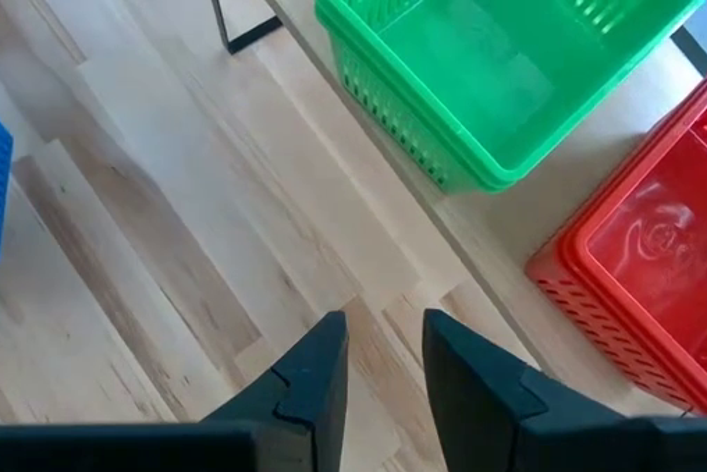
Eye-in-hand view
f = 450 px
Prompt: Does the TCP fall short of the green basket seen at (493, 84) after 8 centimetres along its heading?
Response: Yes

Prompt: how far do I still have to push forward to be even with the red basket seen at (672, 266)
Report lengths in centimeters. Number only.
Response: 12.8

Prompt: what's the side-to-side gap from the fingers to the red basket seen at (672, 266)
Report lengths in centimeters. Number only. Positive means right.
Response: 16.6

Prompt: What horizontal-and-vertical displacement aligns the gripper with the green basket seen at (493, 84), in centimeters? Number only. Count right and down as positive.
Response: [7.3, -5.6]

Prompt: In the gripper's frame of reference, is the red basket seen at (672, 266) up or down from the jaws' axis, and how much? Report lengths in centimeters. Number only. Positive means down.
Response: 3.6

